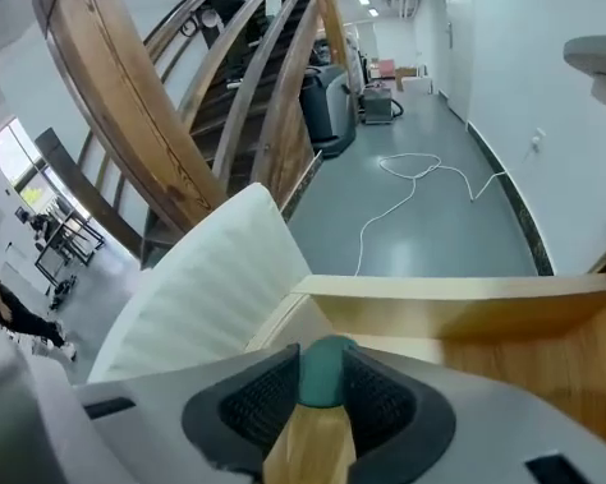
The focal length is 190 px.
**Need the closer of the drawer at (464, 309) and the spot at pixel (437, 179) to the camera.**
drawer at (464, 309)

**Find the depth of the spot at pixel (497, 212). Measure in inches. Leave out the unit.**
29.5

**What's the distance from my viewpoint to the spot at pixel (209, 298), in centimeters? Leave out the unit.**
9.0

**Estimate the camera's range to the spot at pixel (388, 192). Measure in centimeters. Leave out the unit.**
110.8

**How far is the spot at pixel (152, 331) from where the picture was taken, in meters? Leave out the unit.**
0.071

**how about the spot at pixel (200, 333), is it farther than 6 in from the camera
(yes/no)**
no

